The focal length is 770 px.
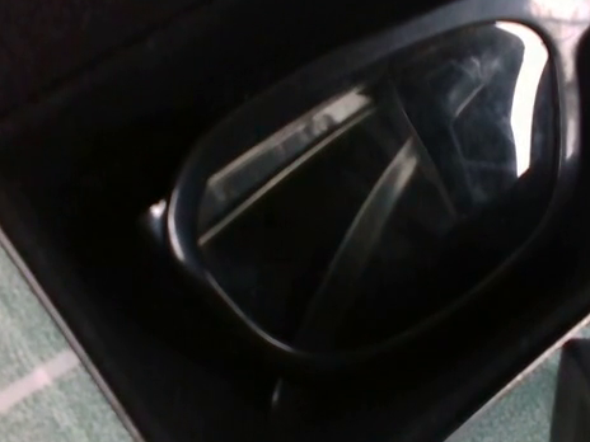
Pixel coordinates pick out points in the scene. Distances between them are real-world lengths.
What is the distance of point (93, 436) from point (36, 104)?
0.055 m

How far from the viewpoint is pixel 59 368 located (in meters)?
0.124

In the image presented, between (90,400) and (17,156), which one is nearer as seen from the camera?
(17,156)

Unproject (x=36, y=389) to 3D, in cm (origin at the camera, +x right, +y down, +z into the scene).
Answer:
(-4.0, 2.7, 12.3)

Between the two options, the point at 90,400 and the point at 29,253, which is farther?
the point at 90,400

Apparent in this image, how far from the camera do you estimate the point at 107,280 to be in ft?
0.310

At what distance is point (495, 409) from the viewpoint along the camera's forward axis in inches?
5.00

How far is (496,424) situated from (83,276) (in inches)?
2.88

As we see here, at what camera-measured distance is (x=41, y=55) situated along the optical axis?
0.307 ft

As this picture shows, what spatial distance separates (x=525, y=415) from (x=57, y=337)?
0.255 ft

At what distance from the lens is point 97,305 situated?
93 mm

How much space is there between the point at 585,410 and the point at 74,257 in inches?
2.43

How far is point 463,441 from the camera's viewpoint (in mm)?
125

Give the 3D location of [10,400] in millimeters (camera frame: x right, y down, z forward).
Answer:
(-44, 28, 122)

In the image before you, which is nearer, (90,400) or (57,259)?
(57,259)

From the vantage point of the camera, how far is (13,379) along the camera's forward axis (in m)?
0.123

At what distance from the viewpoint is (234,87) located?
4.07 inches

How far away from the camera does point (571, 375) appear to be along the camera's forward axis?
0.333ft

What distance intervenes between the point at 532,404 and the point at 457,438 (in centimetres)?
1.4

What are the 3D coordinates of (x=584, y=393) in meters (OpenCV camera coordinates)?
(0.035, 0.021, 0.091)

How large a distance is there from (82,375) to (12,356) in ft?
0.037
